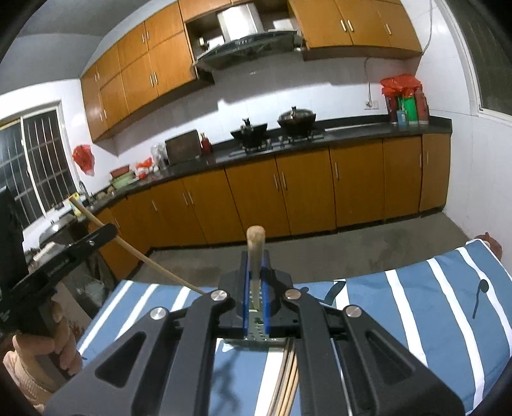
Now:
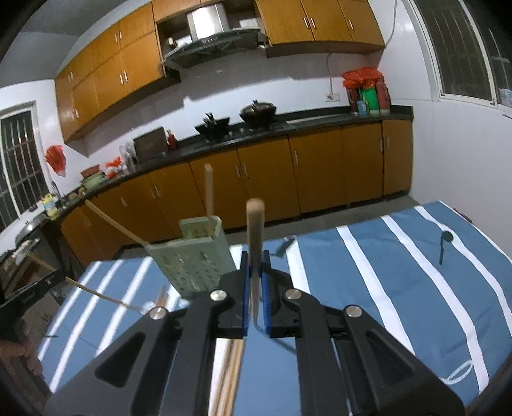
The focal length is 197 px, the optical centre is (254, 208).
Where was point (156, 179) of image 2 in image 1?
[190, 185]
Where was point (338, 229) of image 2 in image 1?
[387, 273]
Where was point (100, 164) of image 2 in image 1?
[131, 164]
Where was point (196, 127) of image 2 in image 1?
[232, 132]
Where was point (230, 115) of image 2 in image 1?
[267, 121]
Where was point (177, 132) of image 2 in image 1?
[212, 136]
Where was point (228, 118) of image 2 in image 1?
[265, 125]
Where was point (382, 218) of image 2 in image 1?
[429, 261]
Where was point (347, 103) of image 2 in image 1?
[386, 112]
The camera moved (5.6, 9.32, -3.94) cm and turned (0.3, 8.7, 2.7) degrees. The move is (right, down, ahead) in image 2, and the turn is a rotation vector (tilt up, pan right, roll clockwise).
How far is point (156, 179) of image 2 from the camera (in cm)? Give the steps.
Same point in image 1: (190, 185)
Lens distortion: too large to triangulate
Estimated depth ≈ 149.1 cm
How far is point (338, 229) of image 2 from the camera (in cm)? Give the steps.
Same point in image 1: (387, 273)
Lens distortion: too large to triangulate
Estimated depth ≈ 45.6 cm
